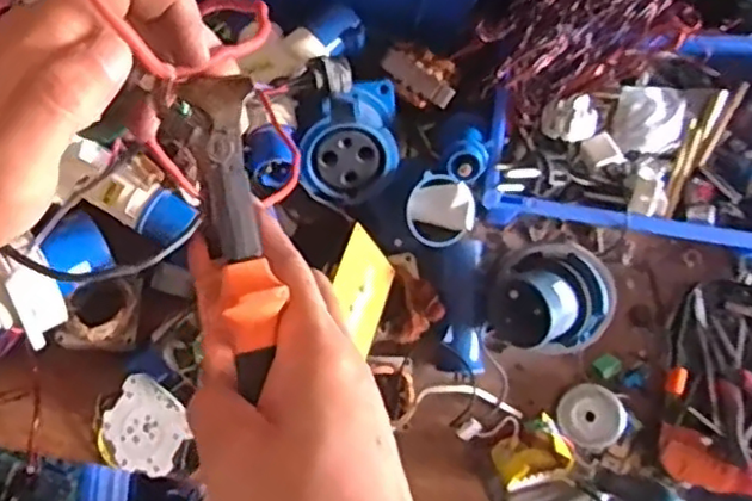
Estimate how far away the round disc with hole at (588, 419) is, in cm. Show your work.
Opposite edges: (554, 419), (630, 419)
True span ≈ 7.6 cm
Apparent span = 630 − 554 = 76 px
Focal length ≈ 760 px
Distance from the camera = focal length × true span / apparent span = 760 × 7.6 / 76 = 76.0 cm
